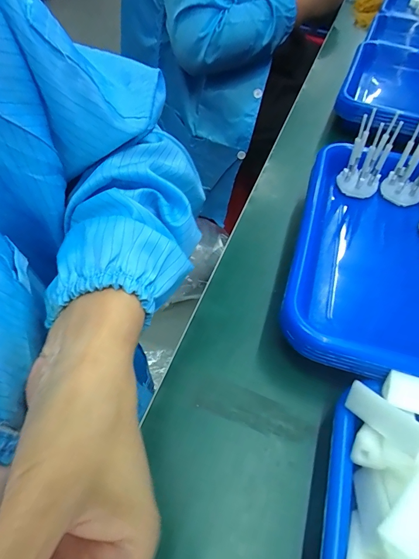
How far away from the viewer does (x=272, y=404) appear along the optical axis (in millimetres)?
243

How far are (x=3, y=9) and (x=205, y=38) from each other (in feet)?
2.052

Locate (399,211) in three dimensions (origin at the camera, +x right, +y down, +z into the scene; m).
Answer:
(0.187, -0.067, 0.348)

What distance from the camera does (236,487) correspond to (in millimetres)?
213

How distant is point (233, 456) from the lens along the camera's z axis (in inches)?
8.78

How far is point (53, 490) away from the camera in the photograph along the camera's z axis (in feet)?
0.390

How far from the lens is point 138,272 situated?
19.1 centimetres

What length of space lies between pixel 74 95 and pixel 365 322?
249 millimetres

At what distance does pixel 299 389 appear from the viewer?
0.840 ft

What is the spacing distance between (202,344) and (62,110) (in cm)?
18.0

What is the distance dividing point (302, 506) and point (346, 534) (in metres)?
0.033

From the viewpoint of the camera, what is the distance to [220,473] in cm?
21.8

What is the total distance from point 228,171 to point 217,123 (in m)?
0.134

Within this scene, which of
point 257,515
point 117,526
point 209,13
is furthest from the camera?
point 209,13

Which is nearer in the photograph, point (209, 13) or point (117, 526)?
point (117, 526)

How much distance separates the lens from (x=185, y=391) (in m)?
0.248

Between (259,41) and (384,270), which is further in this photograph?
(259,41)

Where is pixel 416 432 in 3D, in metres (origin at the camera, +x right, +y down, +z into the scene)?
(0.106, 0.078, 0.182)

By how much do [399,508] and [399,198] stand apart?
0.916 feet

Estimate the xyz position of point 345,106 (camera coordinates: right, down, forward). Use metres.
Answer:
(0.171, -0.217, 0.446)

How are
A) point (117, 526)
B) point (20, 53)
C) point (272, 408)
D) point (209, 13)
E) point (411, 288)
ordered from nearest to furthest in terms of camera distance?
1. point (117, 526)
2. point (20, 53)
3. point (272, 408)
4. point (411, 288)
5. point (209, 13)

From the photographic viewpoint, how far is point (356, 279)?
29.2cm

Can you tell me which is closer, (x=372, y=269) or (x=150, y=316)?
(x=150, y=316)
